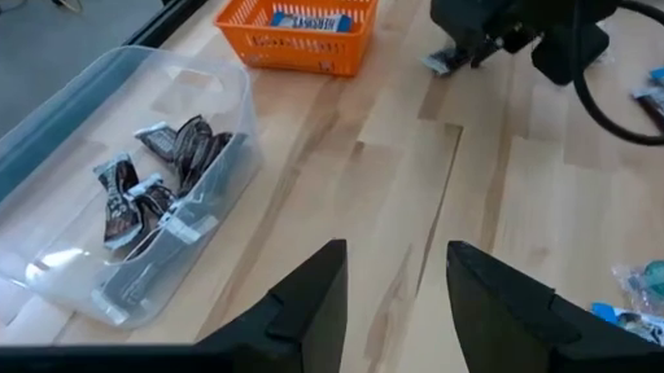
Which is the closer of the two, pixel (x=149, y=39) or pixel (x=567, y=100)?
pixel (x=567, y=100)
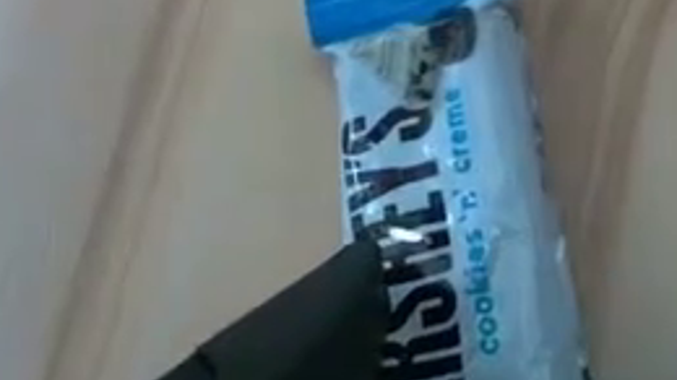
Which is the closer of the two, pixel (x=545, y=264) or pixel (x=16, y=11)?
pixel (x=545, y=264)
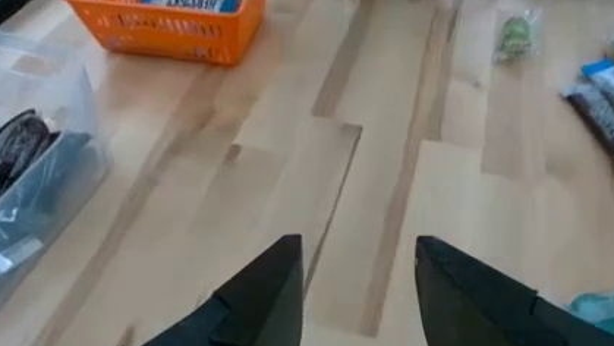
Which is the closer of the two, pixel (x=452, y=10) or pixel (x=594, y=68)?
pixel (x=594, y=68)
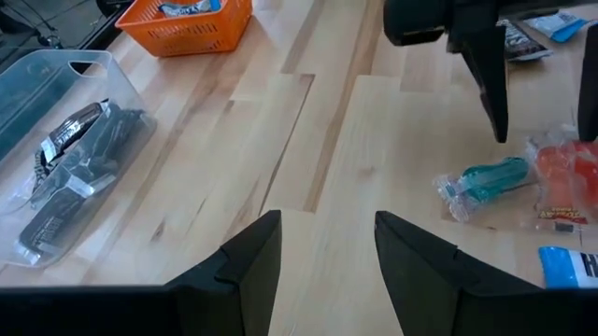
Which is the closer of the two, pixel (x=141, y=229) or pixel (x=265, y=293)?
pixel (x=265, y=293)
